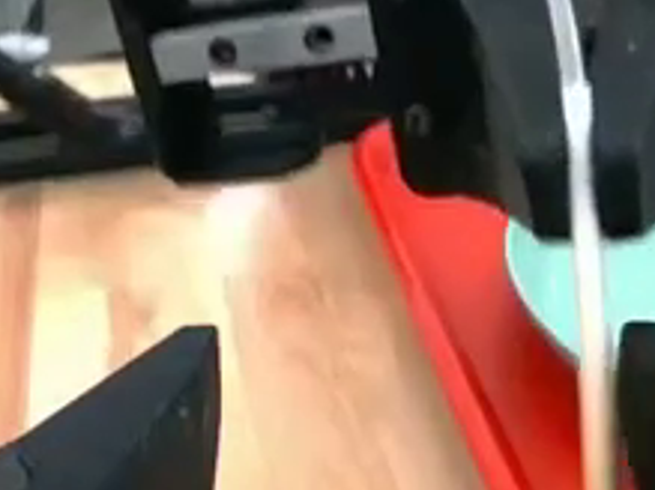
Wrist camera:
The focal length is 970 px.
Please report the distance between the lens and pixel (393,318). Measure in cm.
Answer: The depth is 45.6 centimeters.
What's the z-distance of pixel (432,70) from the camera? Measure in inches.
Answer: Looks like 6.5 inches.
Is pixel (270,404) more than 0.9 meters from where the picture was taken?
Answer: no
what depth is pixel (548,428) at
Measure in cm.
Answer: 38.9 centimeters, roughly.
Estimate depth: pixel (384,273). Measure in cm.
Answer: About 48.6 centimeters.
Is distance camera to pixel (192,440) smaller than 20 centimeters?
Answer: yes
